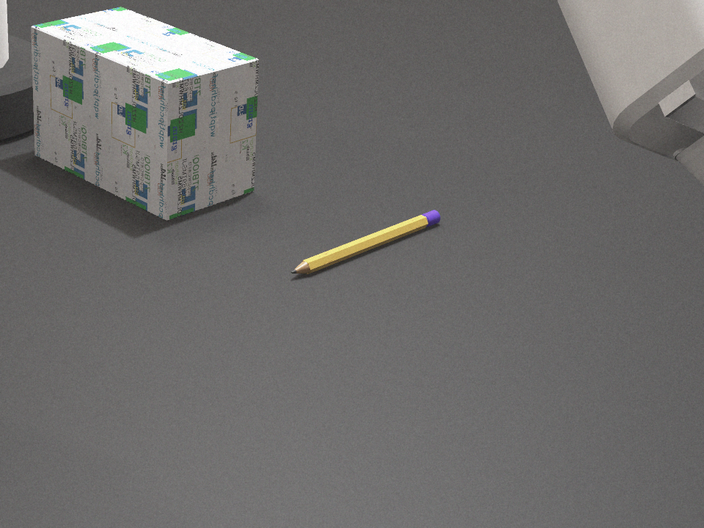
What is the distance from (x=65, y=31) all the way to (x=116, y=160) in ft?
0.265

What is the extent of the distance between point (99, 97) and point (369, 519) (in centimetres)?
33.9

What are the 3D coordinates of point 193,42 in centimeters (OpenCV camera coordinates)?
(-8.8, -12.3, 84.2)

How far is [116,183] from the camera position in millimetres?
837

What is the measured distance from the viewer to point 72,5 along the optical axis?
1.155 m

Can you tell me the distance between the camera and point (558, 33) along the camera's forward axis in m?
1.170

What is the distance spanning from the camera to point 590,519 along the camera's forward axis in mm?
592

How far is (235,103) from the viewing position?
2.697ft

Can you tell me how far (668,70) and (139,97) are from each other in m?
0.428

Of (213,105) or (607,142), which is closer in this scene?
(213,105)

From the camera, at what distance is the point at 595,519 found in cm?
59.3

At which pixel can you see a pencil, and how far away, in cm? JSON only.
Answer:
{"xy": [367, 243], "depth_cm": 79.4}

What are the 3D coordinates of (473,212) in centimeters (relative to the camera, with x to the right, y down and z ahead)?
(6.8, -2.9, 85.2)

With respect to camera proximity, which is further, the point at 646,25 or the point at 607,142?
the point at 607,142

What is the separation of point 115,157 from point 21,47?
164mm

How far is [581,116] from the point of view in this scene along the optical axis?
1004mm

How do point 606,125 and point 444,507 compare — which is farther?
point 606,125

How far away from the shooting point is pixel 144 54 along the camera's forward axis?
0.818 meters
